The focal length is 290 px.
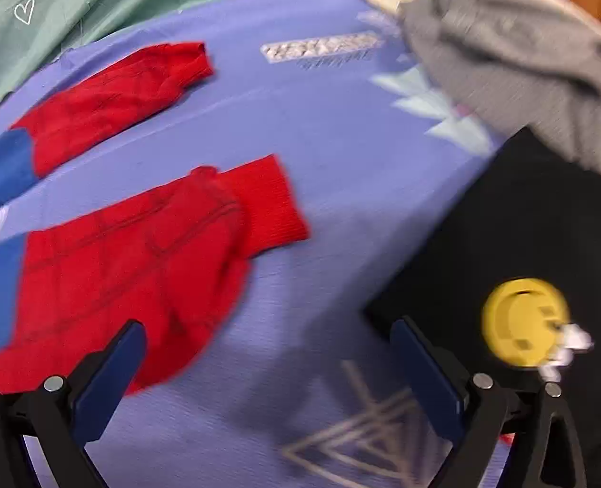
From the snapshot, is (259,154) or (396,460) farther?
(259,154)

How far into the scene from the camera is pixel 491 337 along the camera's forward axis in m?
0.10

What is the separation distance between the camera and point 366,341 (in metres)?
0.15

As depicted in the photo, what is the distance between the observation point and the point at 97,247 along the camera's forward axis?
0.561 ft

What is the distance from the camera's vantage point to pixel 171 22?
29.3cm

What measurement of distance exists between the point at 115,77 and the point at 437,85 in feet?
1.26

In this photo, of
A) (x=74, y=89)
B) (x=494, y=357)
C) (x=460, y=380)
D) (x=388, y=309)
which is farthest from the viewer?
(x=74, y=89)

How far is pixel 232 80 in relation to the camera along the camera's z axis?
0.27 metres

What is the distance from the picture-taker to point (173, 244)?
0.15 m

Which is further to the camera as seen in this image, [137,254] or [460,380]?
[137,254]

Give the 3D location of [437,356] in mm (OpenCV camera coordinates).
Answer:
(44, 36, 82)

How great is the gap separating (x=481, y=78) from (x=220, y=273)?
13.46 inches

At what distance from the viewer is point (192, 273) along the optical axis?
136 mm

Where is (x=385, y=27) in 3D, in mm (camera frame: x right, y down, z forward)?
(143, -335, 354)

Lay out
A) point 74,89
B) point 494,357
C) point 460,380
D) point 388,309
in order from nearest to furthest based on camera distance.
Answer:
1. point 460,380
2. point 494,357
3. point 388,309
4. point 74,89

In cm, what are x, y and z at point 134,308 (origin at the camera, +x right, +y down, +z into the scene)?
(-8.9, 3.6, 13.8)

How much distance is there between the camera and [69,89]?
0.24 metres

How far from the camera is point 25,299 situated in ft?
0.48

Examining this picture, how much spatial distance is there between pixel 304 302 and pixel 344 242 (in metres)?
0.04

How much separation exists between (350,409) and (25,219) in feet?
1.03

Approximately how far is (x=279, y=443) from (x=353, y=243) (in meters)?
0.12

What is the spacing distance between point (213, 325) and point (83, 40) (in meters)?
0.52

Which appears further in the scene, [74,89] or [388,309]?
[74,89]
